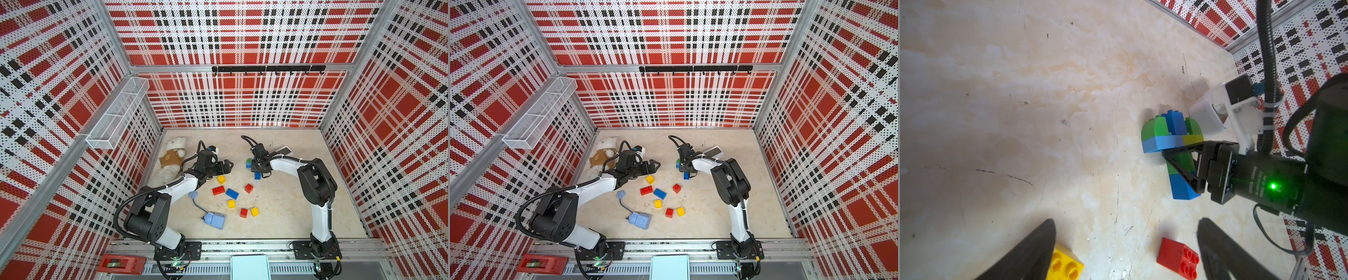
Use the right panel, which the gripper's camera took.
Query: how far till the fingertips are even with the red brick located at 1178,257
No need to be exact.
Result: Approx. 5 cm.
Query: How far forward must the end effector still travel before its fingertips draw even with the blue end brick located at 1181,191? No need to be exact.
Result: Approx. 13 cm.
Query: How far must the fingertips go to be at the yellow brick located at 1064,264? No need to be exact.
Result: Approx. 7 cm.
